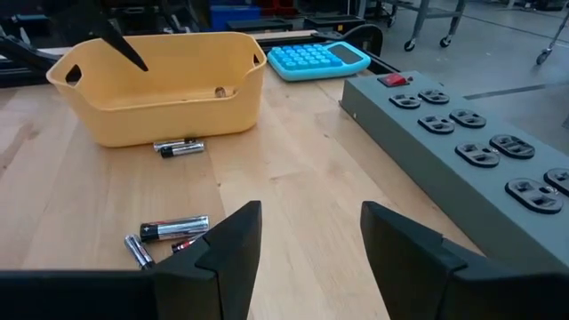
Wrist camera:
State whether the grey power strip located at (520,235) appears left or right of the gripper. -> right
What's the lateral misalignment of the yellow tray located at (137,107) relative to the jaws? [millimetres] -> left: 150 mm
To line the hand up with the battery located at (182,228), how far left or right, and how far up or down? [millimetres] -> left: 88 mm / down: 66 mm
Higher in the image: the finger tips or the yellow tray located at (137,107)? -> the yellow tray located at (137,107)
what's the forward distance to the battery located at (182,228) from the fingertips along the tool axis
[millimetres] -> 87 mm
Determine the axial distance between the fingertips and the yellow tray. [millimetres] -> 173 mm
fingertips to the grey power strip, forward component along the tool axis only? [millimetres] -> 58 mm
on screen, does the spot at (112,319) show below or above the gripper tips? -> below
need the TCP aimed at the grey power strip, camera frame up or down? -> down
